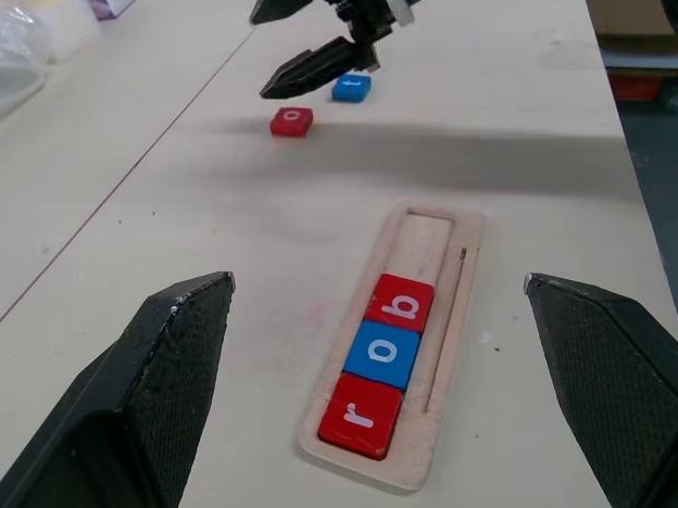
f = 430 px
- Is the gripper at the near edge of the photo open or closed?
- Open
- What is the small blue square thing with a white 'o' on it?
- A letter tile
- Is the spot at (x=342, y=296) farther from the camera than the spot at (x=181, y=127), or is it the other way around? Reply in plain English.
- The farther one is the spot at (x=181, y=127).
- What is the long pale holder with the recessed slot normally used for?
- Holding letter tiles in a row
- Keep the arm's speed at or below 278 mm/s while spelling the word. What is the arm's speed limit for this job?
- 278 mm/s
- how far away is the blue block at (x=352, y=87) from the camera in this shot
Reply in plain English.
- About 37.7 cm.
